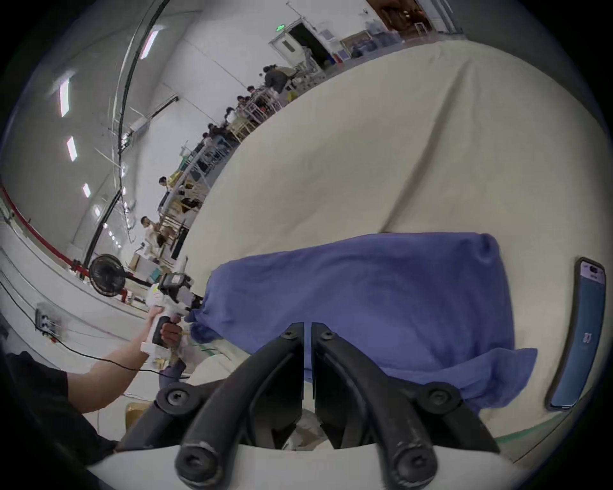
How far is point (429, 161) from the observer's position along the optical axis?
0.211m

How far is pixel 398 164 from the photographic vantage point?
0.248 metres

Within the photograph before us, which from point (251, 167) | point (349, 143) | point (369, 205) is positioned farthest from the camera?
point (251, 167)

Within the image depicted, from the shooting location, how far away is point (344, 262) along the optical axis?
0.737 feet

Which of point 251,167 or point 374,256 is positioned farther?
point 251,167

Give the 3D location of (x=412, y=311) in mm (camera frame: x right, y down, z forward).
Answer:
(109, 68, 157)

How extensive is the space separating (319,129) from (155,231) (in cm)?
439.5

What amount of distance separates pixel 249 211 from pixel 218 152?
6899 millimetres

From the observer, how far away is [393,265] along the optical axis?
0.186 m

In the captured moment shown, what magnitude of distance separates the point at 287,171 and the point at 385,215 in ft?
1.120

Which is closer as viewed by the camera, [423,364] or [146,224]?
[423,364]

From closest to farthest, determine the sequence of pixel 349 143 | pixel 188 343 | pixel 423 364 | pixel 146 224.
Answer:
1. pixel 423 364
2. pixel 349 143
3. pixel 188 343
4. pixel 146 224

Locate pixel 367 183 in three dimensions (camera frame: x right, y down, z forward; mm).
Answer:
(98, -100, 274)

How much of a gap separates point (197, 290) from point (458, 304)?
66.7 centimetres

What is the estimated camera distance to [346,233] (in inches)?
10.15

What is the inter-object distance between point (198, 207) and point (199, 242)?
3914mm

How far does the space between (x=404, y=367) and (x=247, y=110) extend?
6095 millimetres

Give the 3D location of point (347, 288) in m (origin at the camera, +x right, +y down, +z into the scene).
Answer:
(0.049, 0.052, 0.212)

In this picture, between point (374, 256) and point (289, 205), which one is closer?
point (374, 256)

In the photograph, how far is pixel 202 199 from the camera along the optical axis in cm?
380.0

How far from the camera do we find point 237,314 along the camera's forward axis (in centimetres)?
29.4

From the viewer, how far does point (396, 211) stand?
0.721 ft

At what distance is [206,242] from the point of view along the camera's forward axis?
67.7 cm
